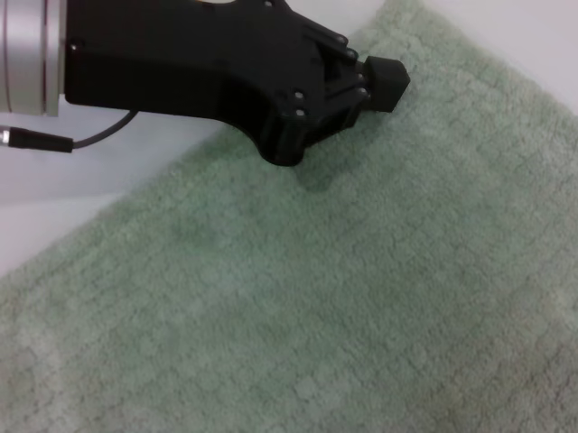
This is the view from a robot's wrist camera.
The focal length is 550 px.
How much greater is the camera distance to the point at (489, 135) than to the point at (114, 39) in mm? Just about 55mm.
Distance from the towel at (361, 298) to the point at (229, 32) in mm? Roughly 118mm in a straight line.
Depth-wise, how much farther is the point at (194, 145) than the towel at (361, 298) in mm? Approximately 43mm.
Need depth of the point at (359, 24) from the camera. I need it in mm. It's roughly 284mm from the lens.
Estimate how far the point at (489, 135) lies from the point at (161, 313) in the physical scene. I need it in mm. Best guess: 164mm.
